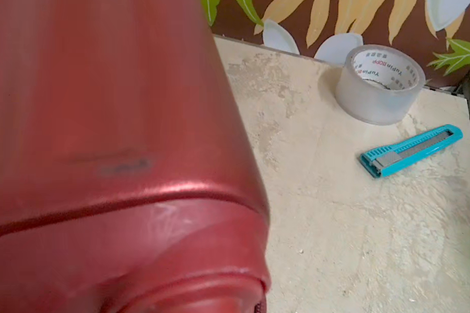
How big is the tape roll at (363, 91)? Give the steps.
Real size ~ 9.2 cm
Opposite edges: (342, 72), (416, 97)
Size in the image = sqrt((416 - 342)**2 + (97 - 72)**2) = 78 px
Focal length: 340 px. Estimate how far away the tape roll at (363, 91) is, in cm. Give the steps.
Depth = focal length * real size / size in the image = 340 * 9.2 / 78 = 40.1 cm
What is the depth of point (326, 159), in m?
0.401
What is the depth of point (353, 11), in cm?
50.6
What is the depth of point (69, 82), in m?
0.096
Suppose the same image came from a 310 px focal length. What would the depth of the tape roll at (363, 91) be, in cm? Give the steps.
Depth = focal length * real size / size in the image = 310 * 9.2 / 78 = 36.6 cm
